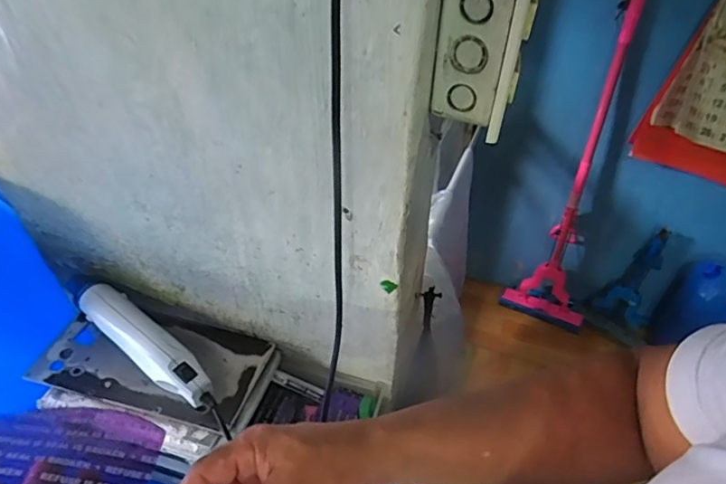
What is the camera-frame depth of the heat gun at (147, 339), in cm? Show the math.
Opposite edges: (85, 285), (212, 405)
Actual span across the view ≈ 18.9 cm
Apparent span = √((212 − 85)² + (405 − 285)²) = 175 px
Focal length ≈ 540 px
Depth = focal length × actual span / apparent span = 540 × 18.9 / 175 = 58.3 cm
